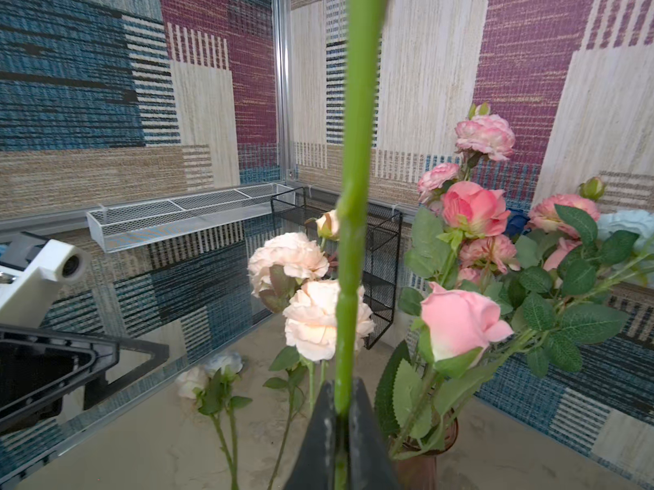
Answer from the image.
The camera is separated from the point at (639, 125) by 36.9 centimetres.
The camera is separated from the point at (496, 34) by 44.2 centimetres.
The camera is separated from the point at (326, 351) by 21.3 centimetres.
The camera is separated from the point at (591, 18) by 36.8 centimetres.
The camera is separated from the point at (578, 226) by 26.2 centimetres.
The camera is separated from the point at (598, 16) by 36.3 centimetres.
